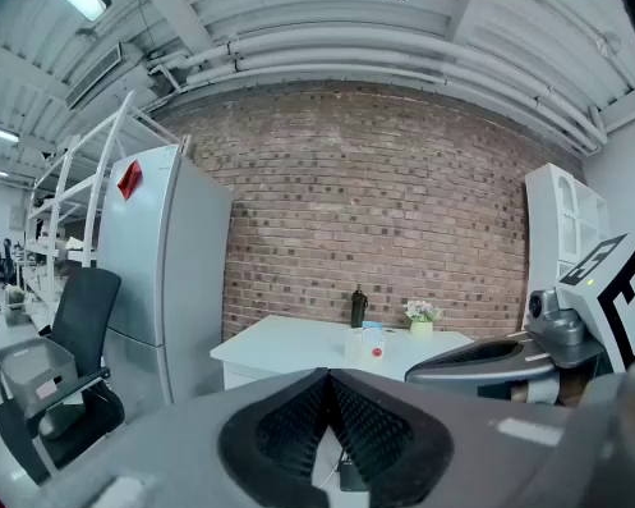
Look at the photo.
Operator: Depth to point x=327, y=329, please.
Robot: 946 millimeters
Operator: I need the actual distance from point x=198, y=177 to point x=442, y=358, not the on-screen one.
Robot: 1077 millimeters
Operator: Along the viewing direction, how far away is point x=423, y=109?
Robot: 1158 millimeters
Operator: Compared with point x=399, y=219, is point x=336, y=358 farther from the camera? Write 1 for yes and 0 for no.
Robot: 0
